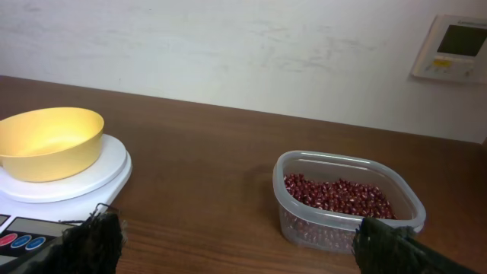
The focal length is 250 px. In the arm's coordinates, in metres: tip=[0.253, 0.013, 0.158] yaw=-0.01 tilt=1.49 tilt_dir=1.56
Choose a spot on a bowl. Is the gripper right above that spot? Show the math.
Bowl: at (49, 141)
Where the gripper would land: below the picture
Error right in the picture ~ -0.257 m
Error up in the picture ~ 0.224 m
Picture right, in the arm's axes = (cos(yaw), sin(yaw)) = (cos(-0.01), sin(-0.01)) = (1.000, -0.010)
Picture up, in the arm's axes = (-sin(yaw), cos(yaw)) = (0.010, 1.000)
Move = error right * picture right + error up * picture up = -0.257 * (1.000, -0.010) + 0.224 * (0.010, 1.000) = (-0.255, 0.227) m
Target = tip + move = (0.253, 0.013) + (-0.255, 0.227) = (-0.002, 0.240) m
Distance to move = sqrt((-0.255)**2 + 0.227**2) = 0.341 m
Lined up (within 0.02 m)? 0.341 >= 0.02, so no
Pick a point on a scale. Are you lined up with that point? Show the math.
Scale: at (100, 171)
Where the gripper would land: below the picture
Error right in the picture ~ -0.169 m
Error up in the picture ~ 0.181 m
Picture right, in the arm's axes = (cos(yaw), sin(yaw)) = (cos(-0.01), sin(-0.01)) = (1.000, -0.010)
Picture up, in the arm's axes = (-sin(yaw), cos(yaw)) = (0.010, 1.000)
Move = error right * picture right + error up * picture up = -0.169 * (1.000, -0.010) + 0.181 * (0.010, 1.000) = (-0.167, 0.183) m
Target = tip + move = (0.253, 0.013) + (-0.167, 0.183) = (0.086, 0.196) m
Distance to move = sqrt((-0.167)**2 + 0.183**2) = 0.248 m
Lined up (within 0.02 m)? 0.248 >= 0.02, so no
